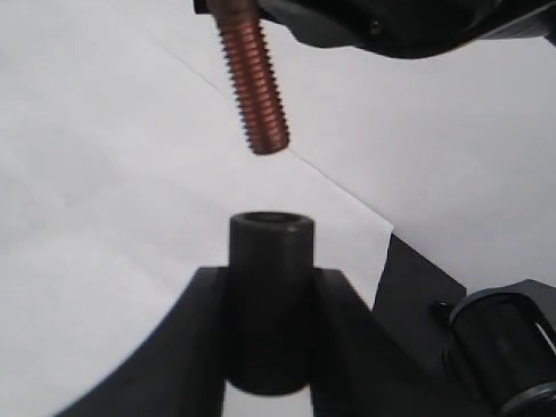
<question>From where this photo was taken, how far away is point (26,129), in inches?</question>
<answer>It's 20.4in away.</answer>
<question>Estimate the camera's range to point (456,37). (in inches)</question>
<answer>Somewhere near 5.5in.</answer>
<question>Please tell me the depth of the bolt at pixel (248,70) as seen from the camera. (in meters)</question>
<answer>Approximately 0.126m.</answer>
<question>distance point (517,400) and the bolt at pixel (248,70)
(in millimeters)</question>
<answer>roughly 356mm</answer>
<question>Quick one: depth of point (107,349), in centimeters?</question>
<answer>Roughly 41.2cm.</answer>
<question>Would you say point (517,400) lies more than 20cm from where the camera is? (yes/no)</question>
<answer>yes</answer>
